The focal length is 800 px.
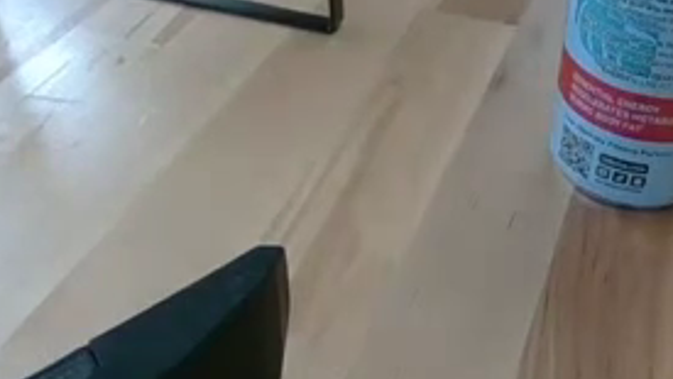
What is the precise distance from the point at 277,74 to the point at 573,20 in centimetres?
13.1

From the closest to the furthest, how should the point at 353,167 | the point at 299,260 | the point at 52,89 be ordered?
the point at 299,260 → the point at 353,167 → the point at 52,89

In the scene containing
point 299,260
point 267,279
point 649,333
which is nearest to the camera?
point 267,279

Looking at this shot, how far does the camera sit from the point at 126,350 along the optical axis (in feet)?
0.26

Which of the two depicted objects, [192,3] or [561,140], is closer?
[561,140]

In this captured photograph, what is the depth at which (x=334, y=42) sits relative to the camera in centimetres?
33.7

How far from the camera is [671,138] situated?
0.23 m

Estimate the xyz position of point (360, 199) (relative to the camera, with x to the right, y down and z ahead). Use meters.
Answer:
(0.009, 0.003, 0.266)

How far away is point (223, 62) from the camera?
33.0 centimetres

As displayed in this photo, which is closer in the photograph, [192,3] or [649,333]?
[649,333]

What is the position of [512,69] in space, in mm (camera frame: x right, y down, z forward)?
(72, -49, 315)

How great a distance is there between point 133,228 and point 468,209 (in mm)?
107

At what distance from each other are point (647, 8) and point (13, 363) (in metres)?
0.20

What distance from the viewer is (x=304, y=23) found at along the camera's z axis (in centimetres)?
34.7

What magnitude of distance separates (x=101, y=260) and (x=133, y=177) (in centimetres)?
3.7

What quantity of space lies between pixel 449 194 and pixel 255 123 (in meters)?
0.08

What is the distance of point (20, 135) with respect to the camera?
0.991 ft

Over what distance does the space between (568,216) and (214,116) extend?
0.14 meters

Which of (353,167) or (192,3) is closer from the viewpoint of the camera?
(353,167)

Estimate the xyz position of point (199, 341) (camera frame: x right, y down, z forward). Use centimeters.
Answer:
(-1.3, 1.5, 8.1)

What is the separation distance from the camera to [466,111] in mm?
297

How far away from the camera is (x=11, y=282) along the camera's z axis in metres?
0.25

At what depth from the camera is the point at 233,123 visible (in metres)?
0.30
